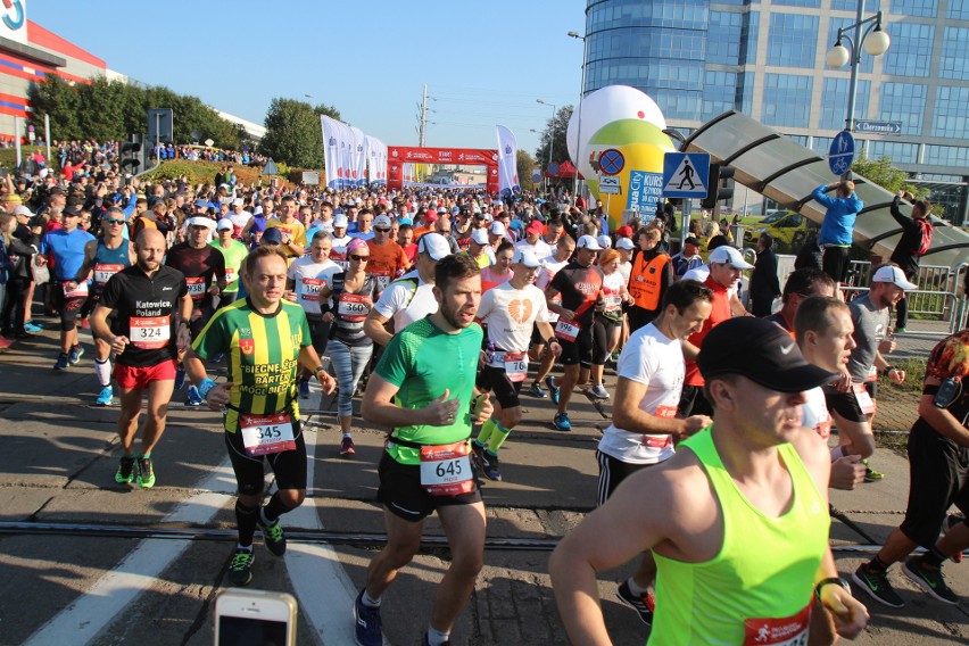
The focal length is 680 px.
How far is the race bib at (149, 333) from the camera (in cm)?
536.7
